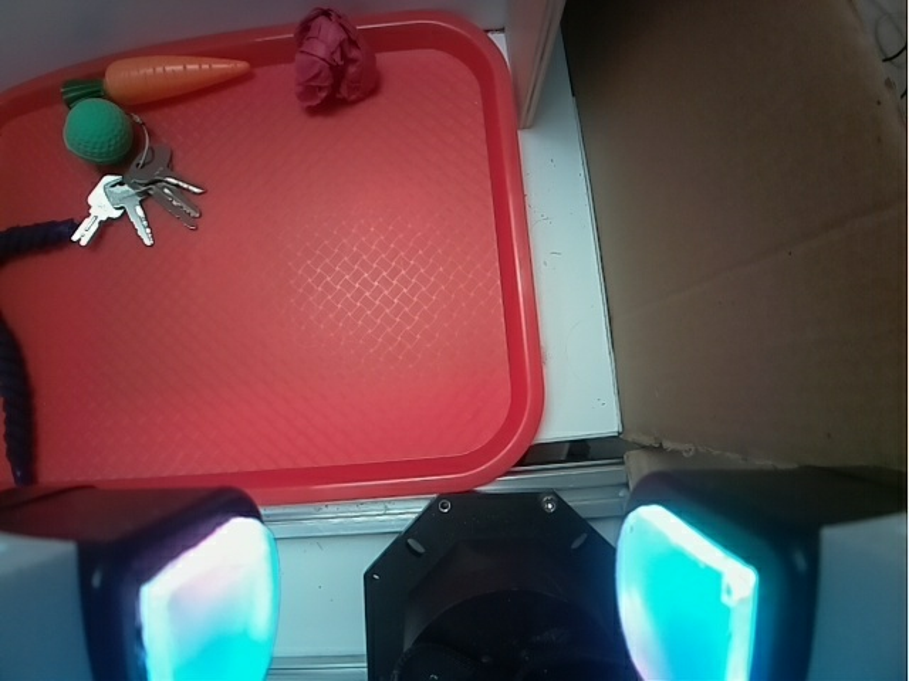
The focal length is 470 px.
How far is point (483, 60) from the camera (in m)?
0.29
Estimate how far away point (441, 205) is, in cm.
29.6
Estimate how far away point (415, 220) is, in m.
0.29
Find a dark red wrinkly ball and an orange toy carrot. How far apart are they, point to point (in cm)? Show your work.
Dark red wrinkly ball: at (333, 60), depth ~ 27.4 cm
Orange toy carrot: at (169, 75), depth ~ 29.0 cm
Offset across the image ~ 11.2 cm
Depth offset = 29.0 - 27.4 = 1.6 cm
Straight-line distance = sqrt(offset across the image**2 + depth offset**2) = sqrt(11.2**2 + 1.6**2) = 11.3 cm
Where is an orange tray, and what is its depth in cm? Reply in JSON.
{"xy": [357, 285], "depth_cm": 29.2}
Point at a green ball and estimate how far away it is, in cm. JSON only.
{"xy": [98, 131], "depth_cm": 28.2}
